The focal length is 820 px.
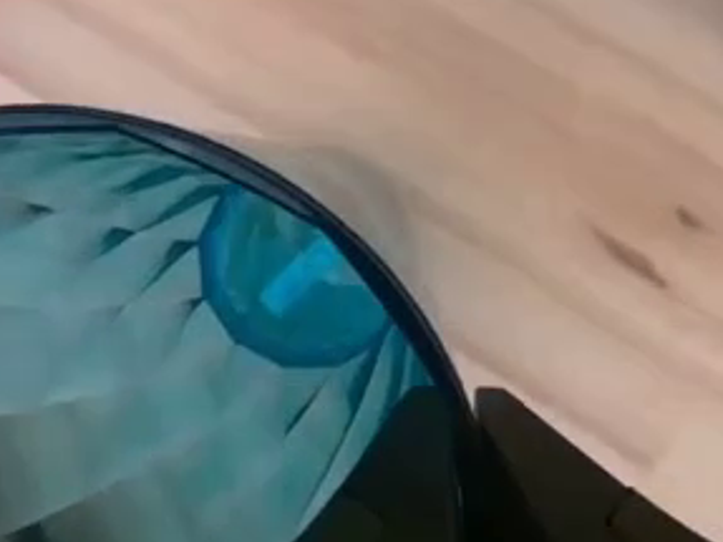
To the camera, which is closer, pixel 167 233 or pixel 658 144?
pixel 167 233

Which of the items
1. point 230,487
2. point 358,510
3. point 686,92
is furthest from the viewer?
point 686,92

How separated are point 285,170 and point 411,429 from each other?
0.577ft

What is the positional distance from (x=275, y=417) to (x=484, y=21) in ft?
0.504

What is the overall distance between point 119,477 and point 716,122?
0.196 metres

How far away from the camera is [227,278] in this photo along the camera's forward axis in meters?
0.147

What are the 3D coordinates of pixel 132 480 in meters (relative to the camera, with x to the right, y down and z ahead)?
(-0.038, 0.035, 0.139)

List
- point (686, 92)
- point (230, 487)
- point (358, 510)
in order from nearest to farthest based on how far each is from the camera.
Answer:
point (358, 510) → point (230, 487) → point (686, 92)

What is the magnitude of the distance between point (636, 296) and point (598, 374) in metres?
0.027

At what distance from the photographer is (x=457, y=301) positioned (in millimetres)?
255

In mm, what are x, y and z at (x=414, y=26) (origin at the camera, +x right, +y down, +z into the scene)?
(16, -74, 249)

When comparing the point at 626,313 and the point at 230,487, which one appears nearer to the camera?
the point at 230,487

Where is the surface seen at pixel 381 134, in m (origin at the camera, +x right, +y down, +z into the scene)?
(0.006, -0.042, 0.253)

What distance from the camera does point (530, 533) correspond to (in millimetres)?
73

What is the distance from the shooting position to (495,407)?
9.9 centimetres

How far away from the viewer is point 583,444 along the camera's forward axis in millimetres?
254

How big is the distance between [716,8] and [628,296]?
8.9 centimetres

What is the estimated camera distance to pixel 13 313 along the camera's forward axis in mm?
139

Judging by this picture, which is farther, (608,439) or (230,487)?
(608,439)

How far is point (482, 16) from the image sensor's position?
0.809 ft

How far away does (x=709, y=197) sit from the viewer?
0.797 ft

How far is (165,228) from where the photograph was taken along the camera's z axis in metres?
0.144

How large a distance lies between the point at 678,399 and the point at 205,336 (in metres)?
0.165
